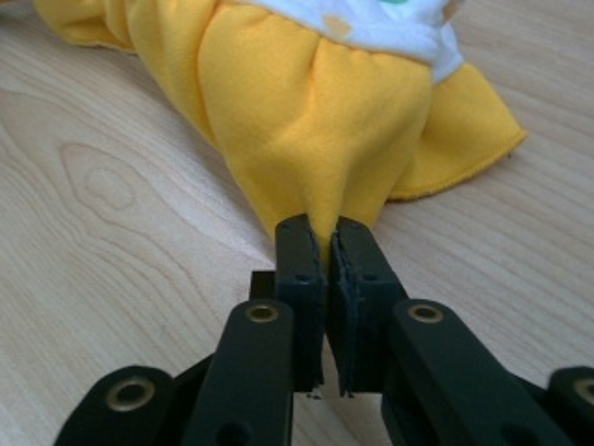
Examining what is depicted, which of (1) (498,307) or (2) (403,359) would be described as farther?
(1) (498,307)

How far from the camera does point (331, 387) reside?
0.107m

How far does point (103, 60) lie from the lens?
0.581 ft

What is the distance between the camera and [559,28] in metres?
0.158

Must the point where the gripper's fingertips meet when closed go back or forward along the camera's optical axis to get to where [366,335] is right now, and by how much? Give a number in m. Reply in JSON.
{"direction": "back", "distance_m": 0.038}

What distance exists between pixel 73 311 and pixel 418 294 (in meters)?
0.108

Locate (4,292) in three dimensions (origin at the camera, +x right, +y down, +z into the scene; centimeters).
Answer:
(-9.8, 2.3, 13.2)

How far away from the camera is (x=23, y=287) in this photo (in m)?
0.132

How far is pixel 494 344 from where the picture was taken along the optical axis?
11.1cm

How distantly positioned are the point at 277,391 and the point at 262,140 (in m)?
0.060

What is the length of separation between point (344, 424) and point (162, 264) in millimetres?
73

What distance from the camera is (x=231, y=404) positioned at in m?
0.050

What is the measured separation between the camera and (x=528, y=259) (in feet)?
0.396

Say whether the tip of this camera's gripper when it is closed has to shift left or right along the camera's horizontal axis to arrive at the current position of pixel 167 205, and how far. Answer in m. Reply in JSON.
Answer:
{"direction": "left", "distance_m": 0.050}

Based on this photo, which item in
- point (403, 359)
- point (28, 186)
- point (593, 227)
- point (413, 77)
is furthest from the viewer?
point (28, 186)

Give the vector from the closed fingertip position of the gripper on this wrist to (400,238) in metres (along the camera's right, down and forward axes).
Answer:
(0.027, -0.001, 0.015)

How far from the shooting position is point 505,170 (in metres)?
0.134

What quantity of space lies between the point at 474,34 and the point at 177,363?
0.163m

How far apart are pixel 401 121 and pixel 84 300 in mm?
110

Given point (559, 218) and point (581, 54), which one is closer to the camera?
point (559, 218)

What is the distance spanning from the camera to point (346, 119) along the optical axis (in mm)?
93

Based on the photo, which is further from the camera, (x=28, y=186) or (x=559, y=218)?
(x=28, y=186)

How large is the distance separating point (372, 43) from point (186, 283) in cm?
8.7

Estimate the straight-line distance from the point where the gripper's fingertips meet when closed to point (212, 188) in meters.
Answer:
0.049

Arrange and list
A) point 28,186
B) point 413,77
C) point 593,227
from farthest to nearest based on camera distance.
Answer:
1. point 28,186
2. point 593,227
3. point 413,77

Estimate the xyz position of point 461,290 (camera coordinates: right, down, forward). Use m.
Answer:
(0.048, 0.020, 0.119)

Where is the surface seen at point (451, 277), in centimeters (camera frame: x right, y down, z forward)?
(4.6, 1.6, 12.0)
